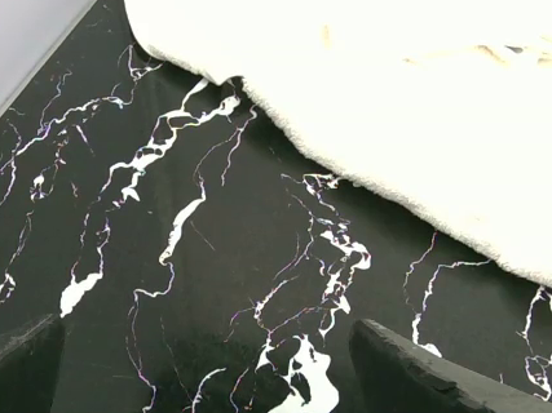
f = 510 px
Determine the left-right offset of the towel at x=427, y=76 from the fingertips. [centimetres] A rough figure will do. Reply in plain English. I need to move sideways to line up with the towel, and the move is 13 cm right.
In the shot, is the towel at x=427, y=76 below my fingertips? No.
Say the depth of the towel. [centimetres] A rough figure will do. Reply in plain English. Looking through the camera, the towel is about 31 cm away.
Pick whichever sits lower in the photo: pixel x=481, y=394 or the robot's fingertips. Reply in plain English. In the photo, pixel x=481, y=394 appears lower than the robot's fingertips.
